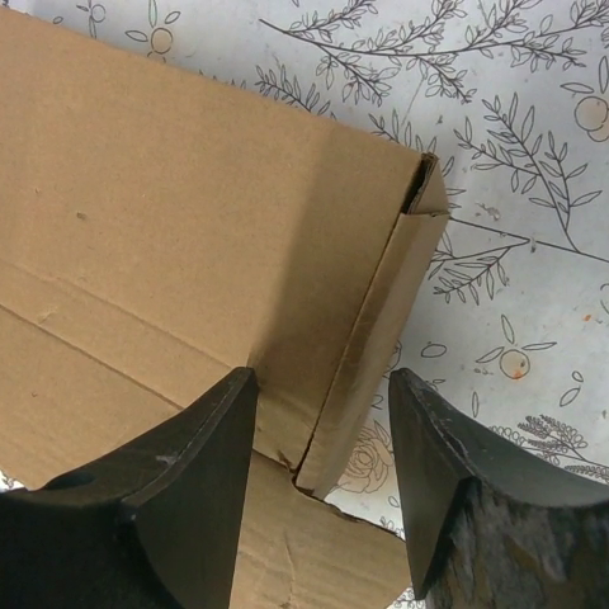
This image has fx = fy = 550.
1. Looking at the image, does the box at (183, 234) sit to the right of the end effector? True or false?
False.
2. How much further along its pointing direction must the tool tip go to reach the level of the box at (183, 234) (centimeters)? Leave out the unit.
3.2
